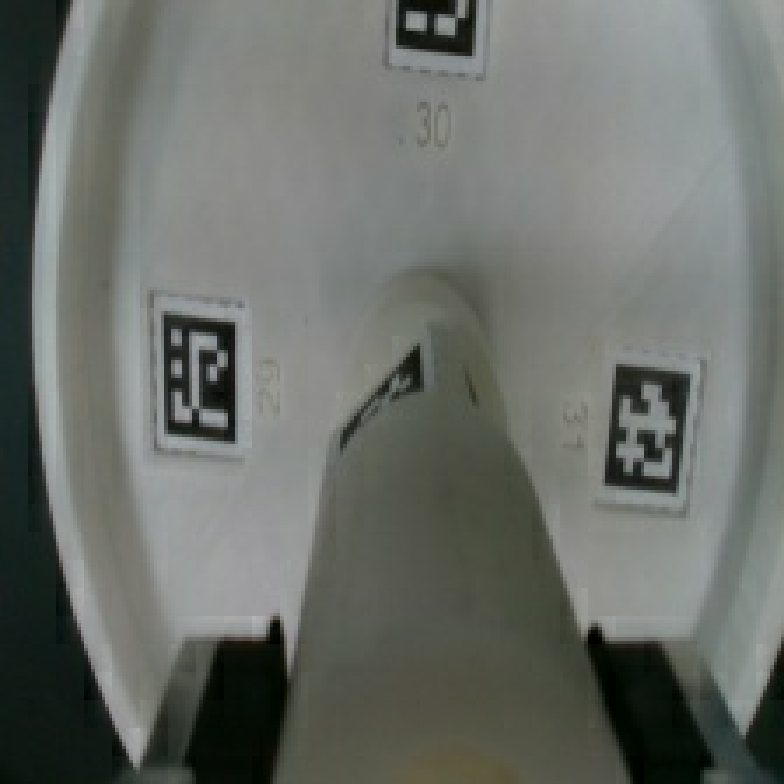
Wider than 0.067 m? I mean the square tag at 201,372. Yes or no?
No
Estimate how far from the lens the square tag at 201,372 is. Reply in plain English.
From where the picture was taken, the square tag at 201,372 is about 15.9 cm away.
